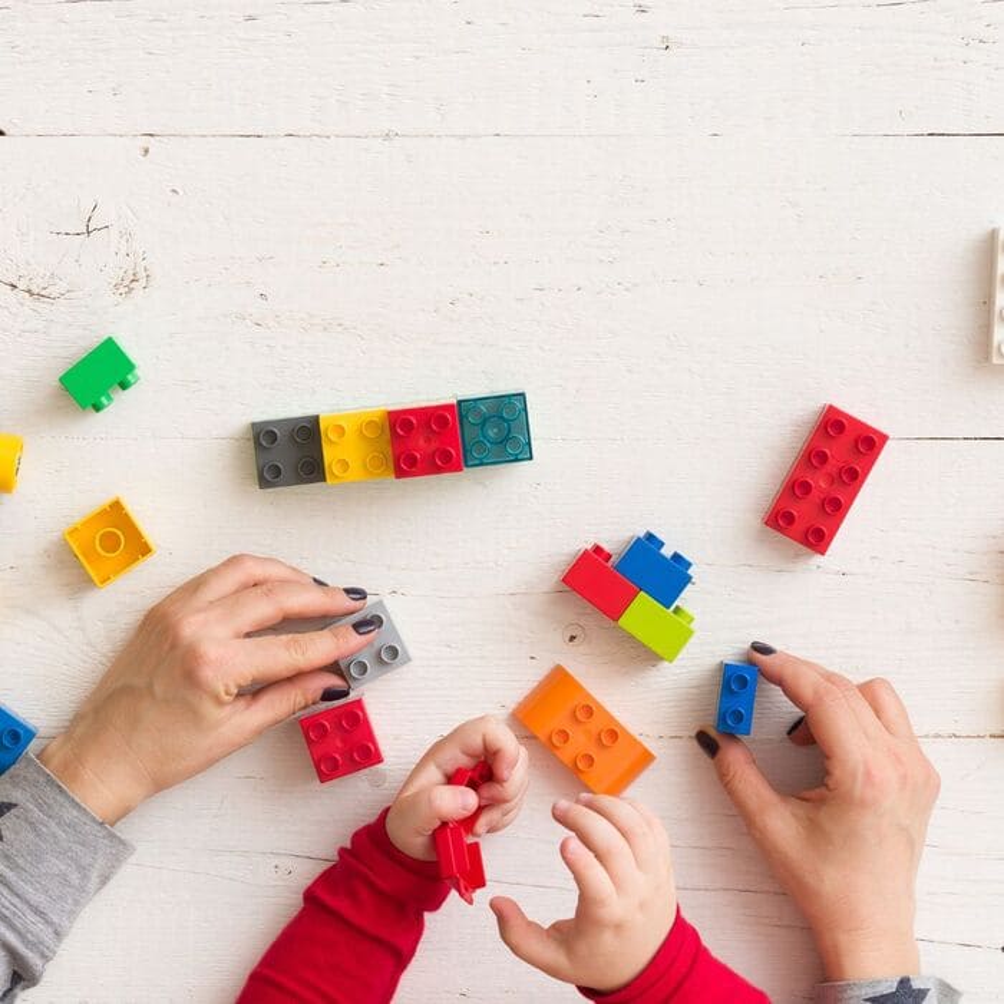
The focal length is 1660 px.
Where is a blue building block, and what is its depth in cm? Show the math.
Position in the image: (654, 568)
Opposite edges: (627, 547), (682, 591)
Span in pixels = sqrt((682 - 627)^2 + (591 - 547)^2) = 70 px
Real span ≈ 3.2 cm
Distance from the camera = focal length * real span / span in pixels = 1660 * 3.2 / 70 = 75.9 cm
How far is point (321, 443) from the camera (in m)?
0.744
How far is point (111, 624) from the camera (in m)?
0.759
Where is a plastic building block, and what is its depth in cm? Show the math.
Position in the image: (825, 479)
Opposite edges: (792, 540), (859, 419)
Span in pixels = sqrt((859 - 792)^2 + (540 - 419)^2) = 138 px
Real span ≈ 6.3 cm
Distance from the camera = focal length * real span / span in pixels = 1660 * 6.3 / 138 = 75.8 cm
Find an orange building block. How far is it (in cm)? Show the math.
Position in the image: (583, 733)
Opposite edges: (534, 687), (633, 779)
Span in pixels = sqrt((633 - 534)^2 + (779 - 687)^2) = 135 px
Real span ≈ 6.2 cm
Distance from the camera = focal length * real span / span in pixels = 1660 * 6.2 / 135 = 76.2 cm
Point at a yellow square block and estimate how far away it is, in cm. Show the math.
Position in the image: (108, 542)
Opposite edges: (72, 548), (145, 535)
Span in pixels = sqrt((145 - 72)^2 + (548 - 535)^2) = 74 px
Real span ≈ 3.4 cm
Distance from the camera = focal length * real span / span in pixels = 1660 * 3.4 / 74 = 76.3 cm
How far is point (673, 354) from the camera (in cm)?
75.5
